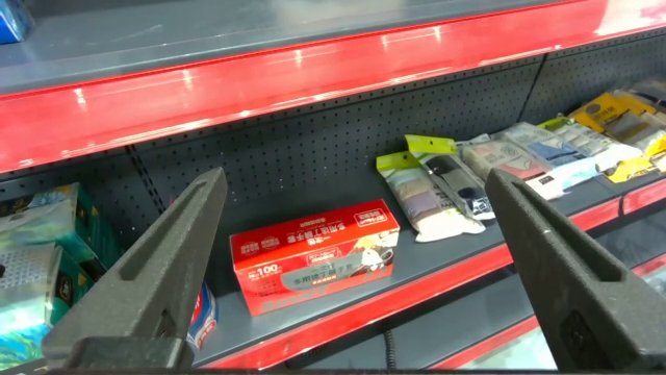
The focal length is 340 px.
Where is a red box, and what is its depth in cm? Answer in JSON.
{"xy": [308, 256], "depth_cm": 47.2}
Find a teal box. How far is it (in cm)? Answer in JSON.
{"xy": [52, 217], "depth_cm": 43.4}
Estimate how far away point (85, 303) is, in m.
0.070
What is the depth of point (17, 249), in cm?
39.7
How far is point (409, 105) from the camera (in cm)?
72.4
